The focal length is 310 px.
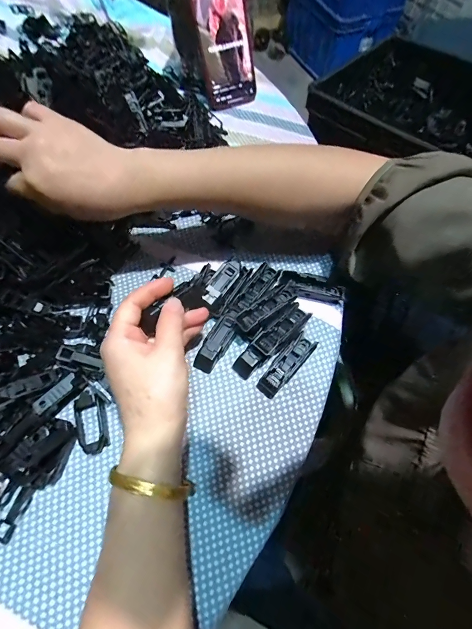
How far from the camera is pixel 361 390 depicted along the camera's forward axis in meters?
0.542

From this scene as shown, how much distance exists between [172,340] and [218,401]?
0.087m

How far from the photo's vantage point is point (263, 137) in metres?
0.437

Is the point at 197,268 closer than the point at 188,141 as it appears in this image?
Yes

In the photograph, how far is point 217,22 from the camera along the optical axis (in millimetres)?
416

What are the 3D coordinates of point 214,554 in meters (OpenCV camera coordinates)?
(-0.016, 0.178, 0.232)

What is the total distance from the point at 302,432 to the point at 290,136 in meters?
0.395

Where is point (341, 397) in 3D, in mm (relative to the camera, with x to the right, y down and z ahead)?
(188, 147, 554)

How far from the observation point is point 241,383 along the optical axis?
28.7 cm

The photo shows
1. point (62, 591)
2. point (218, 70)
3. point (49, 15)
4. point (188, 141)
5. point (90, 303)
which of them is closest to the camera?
point (62, 591)

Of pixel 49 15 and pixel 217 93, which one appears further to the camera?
pixel 49 15

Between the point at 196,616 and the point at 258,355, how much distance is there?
0.628ft

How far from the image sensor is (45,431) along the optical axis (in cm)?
24.9

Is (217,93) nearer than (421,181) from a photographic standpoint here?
No

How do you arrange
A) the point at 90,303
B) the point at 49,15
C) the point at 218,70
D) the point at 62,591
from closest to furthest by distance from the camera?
the point at 62,591 < the point at 90,303 < the point at 218,70 < the point at 49,15

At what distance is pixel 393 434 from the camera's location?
27.7 centimetres

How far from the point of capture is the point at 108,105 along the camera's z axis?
1.068ft

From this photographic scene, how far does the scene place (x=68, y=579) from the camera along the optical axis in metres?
0.224

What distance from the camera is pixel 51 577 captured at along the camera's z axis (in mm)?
224

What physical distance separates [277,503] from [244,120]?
1.582 feet

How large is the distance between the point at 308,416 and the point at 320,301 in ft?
0.384

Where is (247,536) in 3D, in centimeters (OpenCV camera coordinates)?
(0.9, 16.8, 23.7)

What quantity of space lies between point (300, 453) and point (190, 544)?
108 mm
